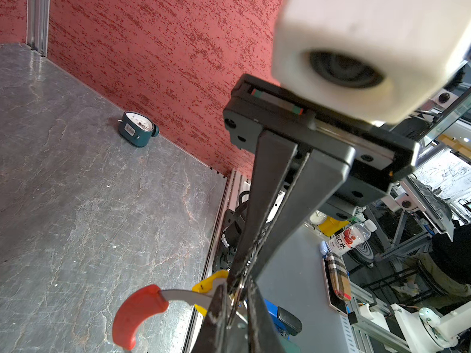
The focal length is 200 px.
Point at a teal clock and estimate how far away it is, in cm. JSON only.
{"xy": [138, 128], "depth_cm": 55.5}
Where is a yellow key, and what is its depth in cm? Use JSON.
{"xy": [210, 282], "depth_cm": 14.2}
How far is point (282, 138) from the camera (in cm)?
10.7
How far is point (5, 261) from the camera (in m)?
0.294
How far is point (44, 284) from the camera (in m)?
0.302
